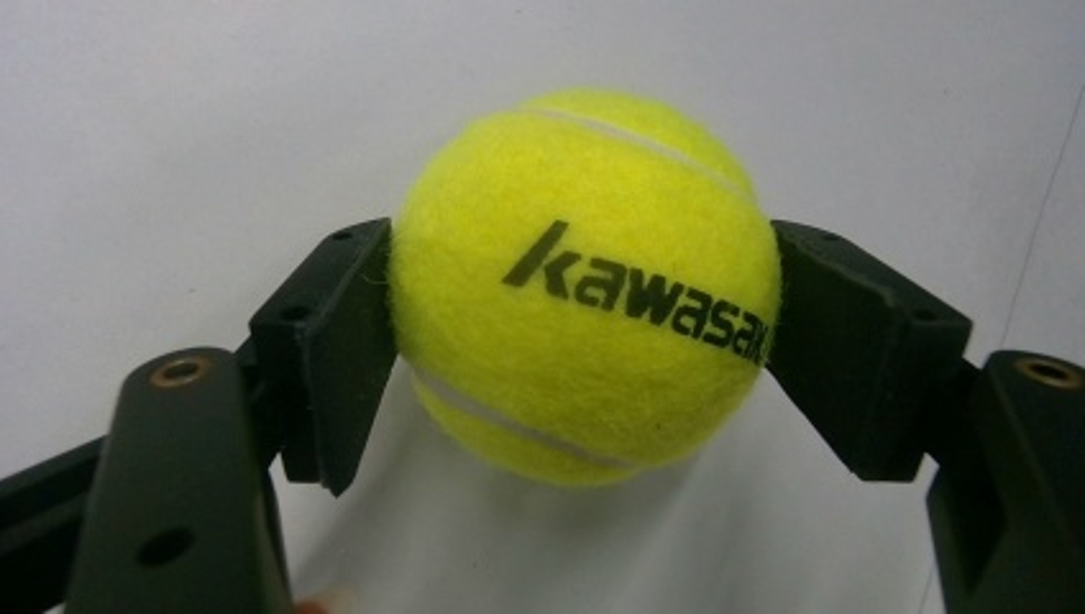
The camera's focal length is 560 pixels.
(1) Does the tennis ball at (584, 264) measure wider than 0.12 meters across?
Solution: no
